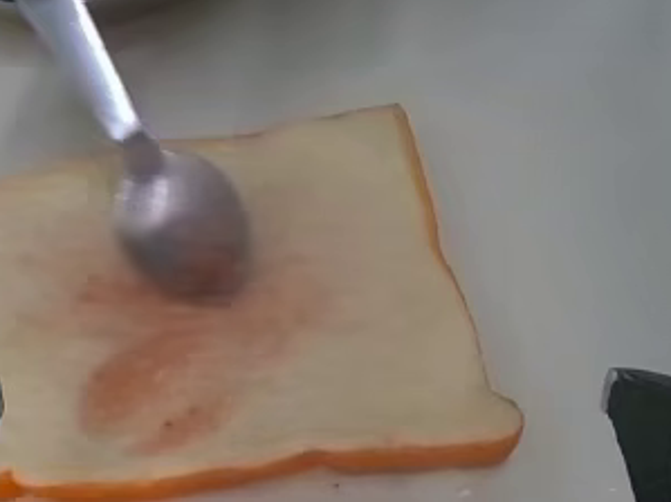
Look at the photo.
At what distance from the camera does the spot at pixel 544,59 appear?
A. 275mm B. 178mm
A
is the spot at pixel 191,406 more distant from the lens than the spot at pixel 647,240
A. No B. Yes
A
How far does the camera sit from the spot at pixel 501,301?
A. 212mm B. 133mm C. 84mm
A
